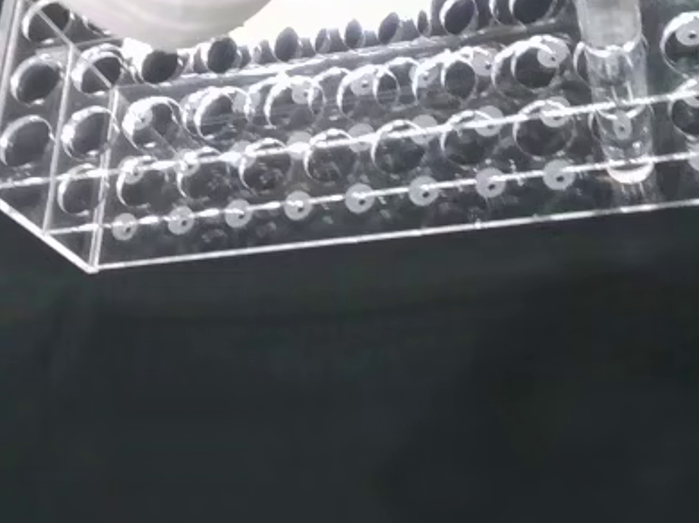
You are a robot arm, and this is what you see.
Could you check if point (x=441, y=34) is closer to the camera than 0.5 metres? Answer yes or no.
yes

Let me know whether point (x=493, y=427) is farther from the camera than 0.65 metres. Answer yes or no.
no

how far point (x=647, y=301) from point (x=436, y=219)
0.078 metres

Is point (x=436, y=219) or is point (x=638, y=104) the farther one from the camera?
point (x=436, y=219)

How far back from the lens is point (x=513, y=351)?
0.352 metres

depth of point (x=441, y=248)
0.375 metres

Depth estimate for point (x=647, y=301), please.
0.345 metres

